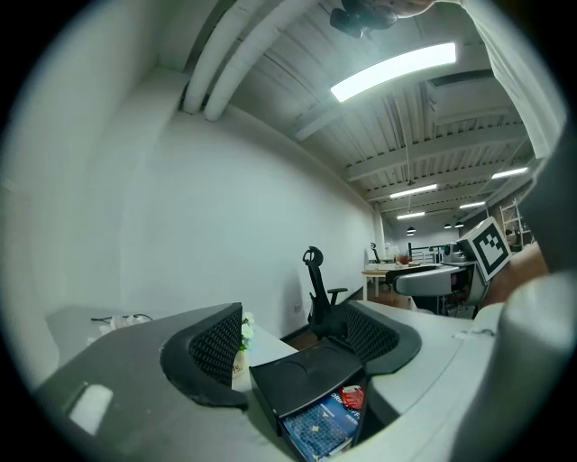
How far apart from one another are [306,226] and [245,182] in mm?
926

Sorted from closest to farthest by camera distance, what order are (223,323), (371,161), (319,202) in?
1. (223,323)
2. (319,202)
3. (371,161)

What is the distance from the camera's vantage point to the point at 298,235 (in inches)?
64.56

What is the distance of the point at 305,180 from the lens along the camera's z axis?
185.1cm

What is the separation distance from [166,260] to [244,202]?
2.617ft

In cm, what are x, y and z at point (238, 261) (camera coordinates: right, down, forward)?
(-44.4, 25.4, 111.0)

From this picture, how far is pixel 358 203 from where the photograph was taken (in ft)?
10.760

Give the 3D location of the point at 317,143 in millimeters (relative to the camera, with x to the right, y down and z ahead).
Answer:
(468, -1488, 2040)

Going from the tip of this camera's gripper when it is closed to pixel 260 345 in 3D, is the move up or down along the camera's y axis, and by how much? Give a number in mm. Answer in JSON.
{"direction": "down", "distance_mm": 341}

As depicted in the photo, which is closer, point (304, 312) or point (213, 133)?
point (213, 133)

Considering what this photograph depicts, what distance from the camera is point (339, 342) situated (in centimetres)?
29.8

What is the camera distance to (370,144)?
1.943 meters

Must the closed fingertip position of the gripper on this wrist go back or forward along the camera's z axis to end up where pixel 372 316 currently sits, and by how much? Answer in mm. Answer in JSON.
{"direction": "back", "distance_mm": 52}

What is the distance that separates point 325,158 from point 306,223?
1304mm

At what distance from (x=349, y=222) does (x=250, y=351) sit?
9.153ft

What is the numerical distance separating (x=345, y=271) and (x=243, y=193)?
2.187 meters

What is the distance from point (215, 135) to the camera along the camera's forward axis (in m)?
1.049

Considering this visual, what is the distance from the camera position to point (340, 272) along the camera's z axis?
88.04 inches

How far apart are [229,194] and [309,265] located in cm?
92.4

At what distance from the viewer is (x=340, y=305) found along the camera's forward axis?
4.367ft

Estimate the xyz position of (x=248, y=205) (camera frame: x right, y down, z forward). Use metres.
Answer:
(-0.393, -0.249, 1.233)

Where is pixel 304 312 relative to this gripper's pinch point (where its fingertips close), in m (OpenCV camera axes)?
(0.169, 0.964, 1.440)

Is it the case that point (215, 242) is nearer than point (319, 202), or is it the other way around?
point (215, 242)

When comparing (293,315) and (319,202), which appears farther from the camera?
(319,202)

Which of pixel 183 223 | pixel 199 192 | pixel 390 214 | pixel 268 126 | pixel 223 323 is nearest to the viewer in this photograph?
pixel 223 323

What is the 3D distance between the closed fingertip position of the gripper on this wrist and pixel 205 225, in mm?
1089

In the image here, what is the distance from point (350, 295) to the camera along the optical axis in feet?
8.070
